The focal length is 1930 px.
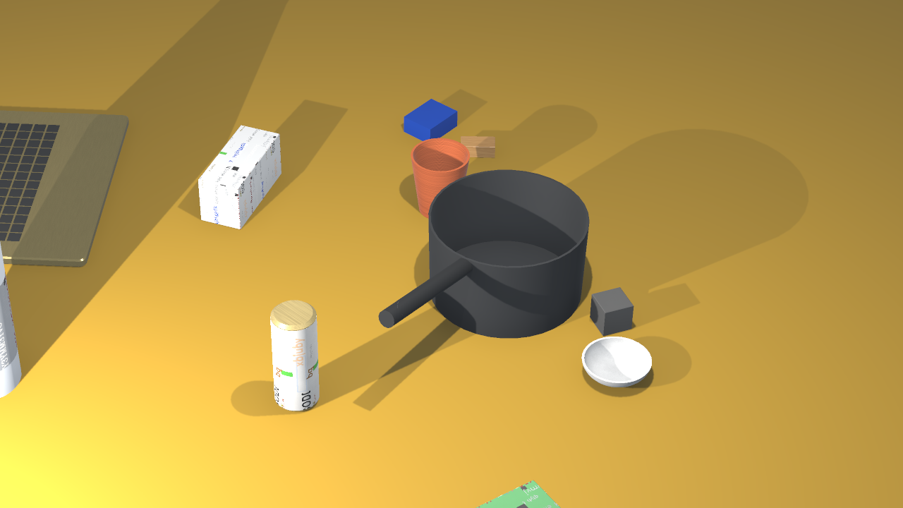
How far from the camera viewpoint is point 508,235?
2.52 m

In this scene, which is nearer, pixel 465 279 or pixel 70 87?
pixel 465 279

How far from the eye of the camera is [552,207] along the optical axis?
2.47 m

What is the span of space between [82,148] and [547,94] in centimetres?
67.1

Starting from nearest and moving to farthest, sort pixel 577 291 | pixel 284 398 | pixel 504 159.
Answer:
pixel 284 398 → pixel 577 291 → pixel 504 159

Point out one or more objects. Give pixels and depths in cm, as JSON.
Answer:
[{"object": "can", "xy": [295, 355], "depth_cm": 221.4}, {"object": "box", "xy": [240, 177], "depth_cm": 252.2}]

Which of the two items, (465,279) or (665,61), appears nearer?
(465,279)

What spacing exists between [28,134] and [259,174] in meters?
0.36

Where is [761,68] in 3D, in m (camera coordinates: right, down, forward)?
(0.463, -0.277, 2.874)

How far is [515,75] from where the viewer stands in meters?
2.85

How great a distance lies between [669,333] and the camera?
7.864 feet

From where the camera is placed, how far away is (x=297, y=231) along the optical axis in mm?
2544

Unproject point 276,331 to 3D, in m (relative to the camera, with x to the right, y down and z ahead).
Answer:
(-0.200, 0.089, 2.201)

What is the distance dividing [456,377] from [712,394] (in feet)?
1.01

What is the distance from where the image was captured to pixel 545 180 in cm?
245.6

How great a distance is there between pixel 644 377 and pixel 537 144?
1.691ft

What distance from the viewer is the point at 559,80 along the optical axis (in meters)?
2.84

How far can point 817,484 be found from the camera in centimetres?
219.6
